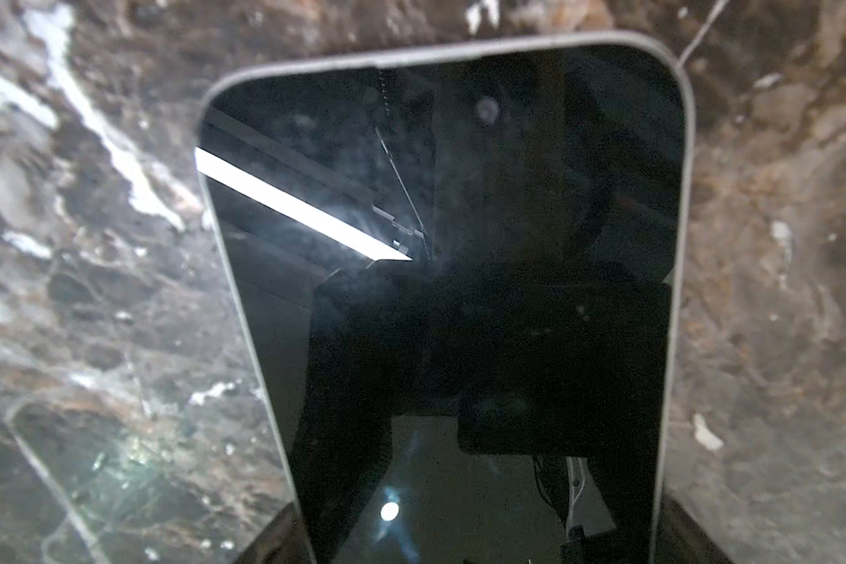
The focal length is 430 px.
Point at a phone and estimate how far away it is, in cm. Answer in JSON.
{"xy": [446, 195], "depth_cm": 7.1}
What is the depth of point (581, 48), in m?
0.07
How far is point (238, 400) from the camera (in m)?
0.09
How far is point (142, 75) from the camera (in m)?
0.07
